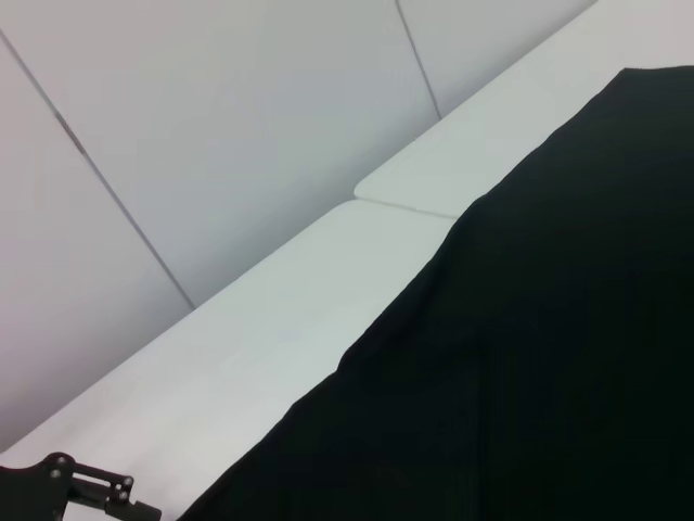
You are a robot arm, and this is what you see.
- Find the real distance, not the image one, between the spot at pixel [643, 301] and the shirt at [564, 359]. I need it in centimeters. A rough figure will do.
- 6 cm.
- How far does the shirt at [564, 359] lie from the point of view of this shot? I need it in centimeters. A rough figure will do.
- 40 cm.
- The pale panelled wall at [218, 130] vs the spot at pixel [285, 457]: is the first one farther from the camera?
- Yes.
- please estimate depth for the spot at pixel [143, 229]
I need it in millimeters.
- 709 mm.
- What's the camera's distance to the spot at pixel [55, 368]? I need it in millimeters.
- 695 mm.
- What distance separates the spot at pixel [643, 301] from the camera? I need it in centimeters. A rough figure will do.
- 41 cm.
